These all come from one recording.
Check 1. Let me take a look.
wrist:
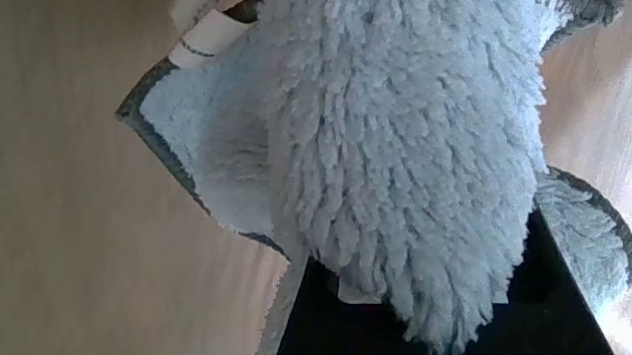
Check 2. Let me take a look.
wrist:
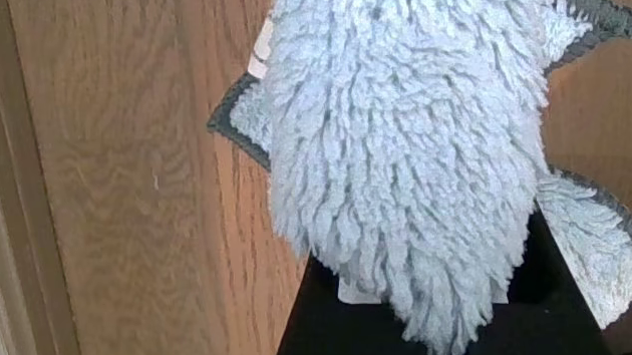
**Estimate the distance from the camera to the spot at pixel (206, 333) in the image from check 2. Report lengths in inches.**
It's about 23.2 in away.

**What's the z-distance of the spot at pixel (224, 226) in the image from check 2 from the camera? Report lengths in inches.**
The spot at pixel (224, 226) in the image from check 2 sits about 20.9 in away.

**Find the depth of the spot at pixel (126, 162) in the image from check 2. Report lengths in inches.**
It's about 19.9 in away.

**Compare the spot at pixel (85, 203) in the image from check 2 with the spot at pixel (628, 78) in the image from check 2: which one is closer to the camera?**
The spot at pixel (628, 78) in the image from check 2 is the nearer one.

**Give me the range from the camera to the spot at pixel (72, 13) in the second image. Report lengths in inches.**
Its depth is about 17.6 in.

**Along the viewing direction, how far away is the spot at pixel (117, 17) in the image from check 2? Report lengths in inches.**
17.6 in.

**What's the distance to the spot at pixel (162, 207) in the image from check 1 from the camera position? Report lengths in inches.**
Around 11.0 in.

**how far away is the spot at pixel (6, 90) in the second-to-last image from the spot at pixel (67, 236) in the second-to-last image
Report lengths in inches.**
I get 2.7 in.

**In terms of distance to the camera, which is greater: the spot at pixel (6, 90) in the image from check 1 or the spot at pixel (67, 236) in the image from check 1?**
Looks like the spot at pixel (67, 236) in the image from check 1.

